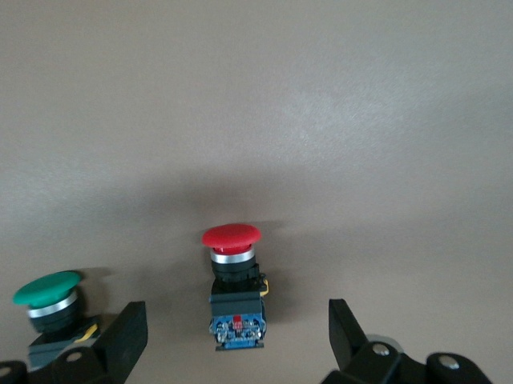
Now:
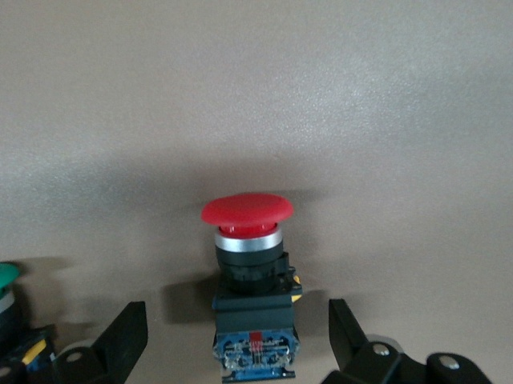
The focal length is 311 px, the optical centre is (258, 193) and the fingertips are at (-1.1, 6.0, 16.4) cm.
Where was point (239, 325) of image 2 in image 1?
[226, 311]
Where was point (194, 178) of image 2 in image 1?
[194, 203]
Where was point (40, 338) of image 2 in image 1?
[93, 322]
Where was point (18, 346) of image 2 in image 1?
[79, 328]
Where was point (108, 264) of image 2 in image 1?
[139, 272]
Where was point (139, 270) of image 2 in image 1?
[159, 276]
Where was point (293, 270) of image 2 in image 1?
[263, 275]
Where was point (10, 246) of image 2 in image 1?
[73, 259]
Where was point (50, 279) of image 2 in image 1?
[100, 283]
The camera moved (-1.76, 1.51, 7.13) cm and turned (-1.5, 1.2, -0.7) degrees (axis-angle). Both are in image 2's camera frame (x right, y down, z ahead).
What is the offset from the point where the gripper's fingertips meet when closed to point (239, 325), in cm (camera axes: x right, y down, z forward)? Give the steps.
Match in image 1: (226, 311)
Lens distortion: small
Without the rotation = (226, 311) rotated by (1.5, -1.2, 0.7) degrees = (218, 302)
Parallax in y = 302 - 325 = -23 px
Pixels from centre = 302 - 193 = 109 px
Depth = (focal length · move down - pixels from centre · move ahead) / parallax = (311 · 1.51 - 109 · 7.13) / (-23) = (469.61 - 777.17) / (-23) = -307.56 / (-23) = 13.4 cm
Right of the camera = (x - centre x) · depth / focal length = (239 - 258) · 13.4 / 311 = -0.8 cm
Down from the camera = (y - centre y) · depth / focal length = (325 - 193) · 13.4 / 311 = 5.7 cm
Offset = (right, down, depth) - fingertips = (-0.8, 5.7, 13.4) - (-1.1, 6.0, 16.4) = (0.3, -0.3, -3.0) cm
Between the fingers? maybe
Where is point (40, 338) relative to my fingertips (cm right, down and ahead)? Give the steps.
Match in image 1: (93, 322)
Lens distortion: small
Without the rotation = (93, 322) rotated by (1.5, -1.2, 0.7) degrees = (85, 312)
Parallax in x = 85 - 40 = 45 px
Pixels from centre = 85 - 258 = -173 px
Depth = (focal length · move right - pixels from centre · move ahead) / parallax = (311 · (-1.76) - (-173) · 7.13) / 45 = (-547.36 - (-1233.49)) / 45 = 686.13 / 45 = 15.2 cm
Right of the camera ≈ -10.8 cm
Down from the camera ≈ 7.2 cm
Offset = (right, down, depth) - fingertips = (-10.8, 7.2, 15.2) - (-1.1, 6.0, 16.4) = (-9.7, 1.2, -1.2) cm
Between the fingers? no
